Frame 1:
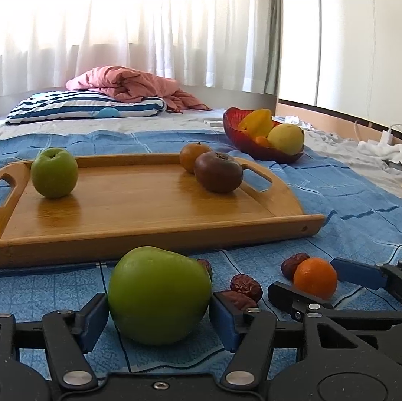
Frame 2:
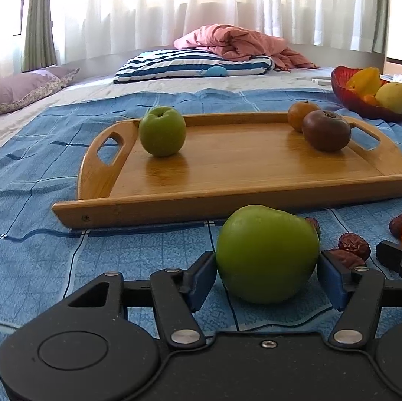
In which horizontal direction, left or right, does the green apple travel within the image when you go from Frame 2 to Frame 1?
left

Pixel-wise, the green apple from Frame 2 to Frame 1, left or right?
left

